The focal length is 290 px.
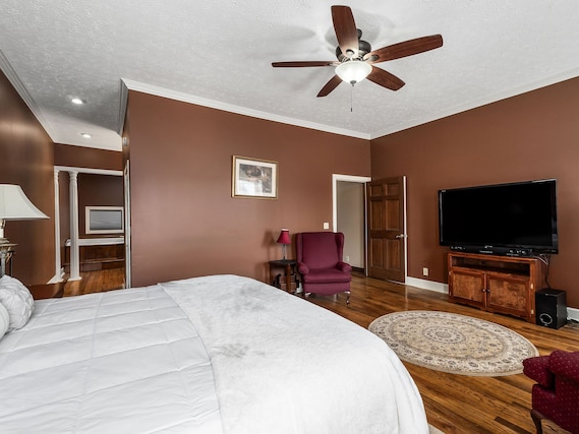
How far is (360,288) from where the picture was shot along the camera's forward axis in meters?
4.75

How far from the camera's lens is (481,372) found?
213 centimetres

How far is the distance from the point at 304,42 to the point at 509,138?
9.90ft

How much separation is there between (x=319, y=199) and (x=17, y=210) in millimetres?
3727

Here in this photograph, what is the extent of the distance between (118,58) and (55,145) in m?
4.01

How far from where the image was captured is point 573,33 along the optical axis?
7.99 feet

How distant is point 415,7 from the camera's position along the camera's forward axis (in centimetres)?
217

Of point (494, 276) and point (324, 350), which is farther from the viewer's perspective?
point (494, 276)

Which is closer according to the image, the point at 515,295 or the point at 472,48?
the point at 472,48

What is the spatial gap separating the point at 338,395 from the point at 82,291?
5668mm

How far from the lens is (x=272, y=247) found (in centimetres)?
446

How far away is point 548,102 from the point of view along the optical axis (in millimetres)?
3288

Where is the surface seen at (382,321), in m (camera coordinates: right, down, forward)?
(1.06, 1.19, 3.21)

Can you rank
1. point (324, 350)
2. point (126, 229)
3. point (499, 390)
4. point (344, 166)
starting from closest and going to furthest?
point (324, 350) < point (499, 390) < point (126, 229) < point (344, 166)

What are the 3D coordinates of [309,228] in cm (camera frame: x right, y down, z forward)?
(36, 19, 486)

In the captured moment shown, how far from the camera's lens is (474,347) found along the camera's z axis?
254cm

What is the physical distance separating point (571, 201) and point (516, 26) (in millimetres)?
2094

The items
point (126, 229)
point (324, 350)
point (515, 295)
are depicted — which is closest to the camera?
point (324, 350)

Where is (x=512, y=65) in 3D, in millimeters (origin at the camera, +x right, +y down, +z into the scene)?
(2427, -1648, 2989)

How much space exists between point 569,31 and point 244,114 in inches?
143

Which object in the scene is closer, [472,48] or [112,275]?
[472,48]

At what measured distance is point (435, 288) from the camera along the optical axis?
4.50 meters

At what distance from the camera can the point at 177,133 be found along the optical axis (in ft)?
12.3
